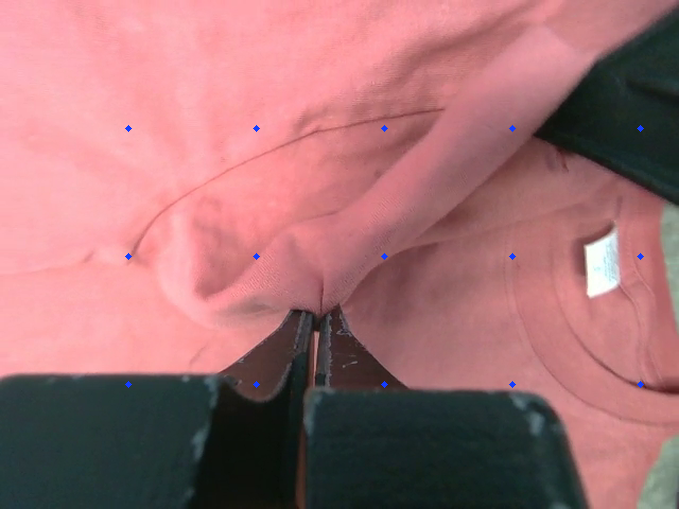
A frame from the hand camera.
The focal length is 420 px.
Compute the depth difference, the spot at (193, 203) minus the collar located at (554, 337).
-4.3 centimetres
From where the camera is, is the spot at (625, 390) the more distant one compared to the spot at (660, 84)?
yes
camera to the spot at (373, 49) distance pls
16.1 centimetres
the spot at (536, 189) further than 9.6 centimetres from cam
yes
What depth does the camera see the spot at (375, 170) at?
17.1 centimetres
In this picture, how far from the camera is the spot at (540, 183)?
17.6 centimetres
